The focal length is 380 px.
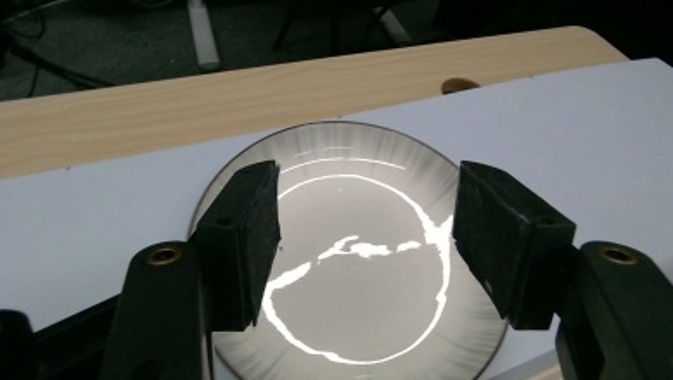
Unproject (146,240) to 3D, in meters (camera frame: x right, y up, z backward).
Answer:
(-0.116, -0.031, -0.231)

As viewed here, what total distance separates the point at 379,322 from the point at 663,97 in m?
0.39

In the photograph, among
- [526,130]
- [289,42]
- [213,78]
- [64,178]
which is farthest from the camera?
[289,42]

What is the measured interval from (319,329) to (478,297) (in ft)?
0.31

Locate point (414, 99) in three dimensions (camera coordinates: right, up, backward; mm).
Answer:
(76, 88, -364)

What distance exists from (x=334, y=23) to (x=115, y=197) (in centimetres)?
85.6

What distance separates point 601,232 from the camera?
0.27 meters

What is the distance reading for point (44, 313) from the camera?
0.656ft

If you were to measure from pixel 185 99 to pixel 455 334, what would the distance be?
0.28 metres

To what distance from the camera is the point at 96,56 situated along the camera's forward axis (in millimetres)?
1286

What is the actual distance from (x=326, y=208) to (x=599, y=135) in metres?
0.26

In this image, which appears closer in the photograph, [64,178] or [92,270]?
[92,270]

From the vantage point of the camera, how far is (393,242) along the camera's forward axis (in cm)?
24.5

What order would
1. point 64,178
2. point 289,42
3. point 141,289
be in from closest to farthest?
point 141,289, point 64,178, point 289,42

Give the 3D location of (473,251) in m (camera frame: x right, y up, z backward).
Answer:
(0.036, -0.016, -0.097)

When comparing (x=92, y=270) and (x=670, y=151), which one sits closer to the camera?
(x=92, y=270)

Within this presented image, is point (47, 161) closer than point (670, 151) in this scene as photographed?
Yes

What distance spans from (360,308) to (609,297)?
17.0 centimetres

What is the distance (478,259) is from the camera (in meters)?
0.09

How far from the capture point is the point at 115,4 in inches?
57.52

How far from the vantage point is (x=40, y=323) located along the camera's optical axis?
0.646 feet

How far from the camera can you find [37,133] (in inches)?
11.64

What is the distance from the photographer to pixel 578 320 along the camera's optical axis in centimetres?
7.0
